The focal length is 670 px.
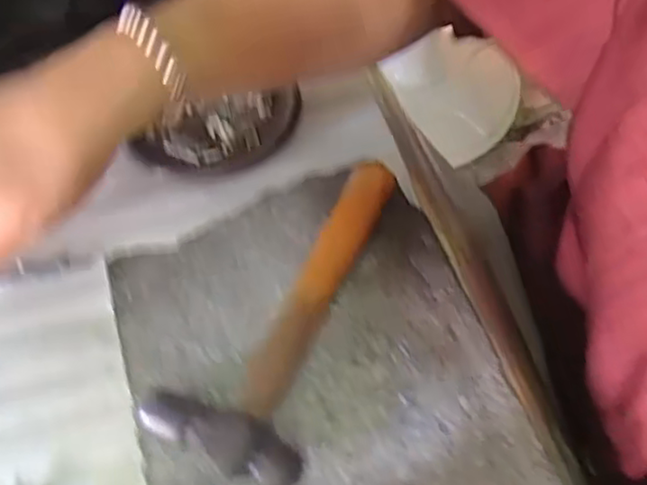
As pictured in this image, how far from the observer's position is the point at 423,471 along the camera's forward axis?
25.8 cm

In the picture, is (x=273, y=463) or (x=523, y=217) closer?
(x=273, y=463)

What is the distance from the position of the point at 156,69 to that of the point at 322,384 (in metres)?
0.150

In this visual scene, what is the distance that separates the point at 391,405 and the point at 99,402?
15.1 cm

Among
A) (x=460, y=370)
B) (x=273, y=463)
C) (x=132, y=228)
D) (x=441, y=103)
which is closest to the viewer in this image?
(x=273, y=463)

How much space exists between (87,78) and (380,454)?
0.194 metres

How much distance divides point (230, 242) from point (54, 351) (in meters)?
0.117

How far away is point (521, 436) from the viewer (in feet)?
0.876

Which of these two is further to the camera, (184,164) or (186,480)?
(184,164)

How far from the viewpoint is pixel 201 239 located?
31.1 centimetres

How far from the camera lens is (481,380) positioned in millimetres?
277

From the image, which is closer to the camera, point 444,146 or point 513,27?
point 513,27

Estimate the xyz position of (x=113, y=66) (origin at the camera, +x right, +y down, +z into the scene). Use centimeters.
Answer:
(-8.9, -7.5, 27.9)

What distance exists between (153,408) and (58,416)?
0.323 ft

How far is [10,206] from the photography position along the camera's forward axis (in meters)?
0.284

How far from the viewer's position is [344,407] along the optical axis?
271 millimetres

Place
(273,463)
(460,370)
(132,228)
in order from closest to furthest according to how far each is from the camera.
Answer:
(273,463)
(460,370)
(132,228)

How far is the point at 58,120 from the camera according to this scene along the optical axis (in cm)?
27.0

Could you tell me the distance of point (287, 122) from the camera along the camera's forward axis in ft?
1.343

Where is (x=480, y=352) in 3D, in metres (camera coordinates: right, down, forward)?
(0.066, 0.046, 0.284)

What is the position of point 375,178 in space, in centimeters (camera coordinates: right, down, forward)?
(2.4, -3.0, 31.3)

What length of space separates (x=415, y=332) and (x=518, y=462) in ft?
0.212

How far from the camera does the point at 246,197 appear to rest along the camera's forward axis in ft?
1.269
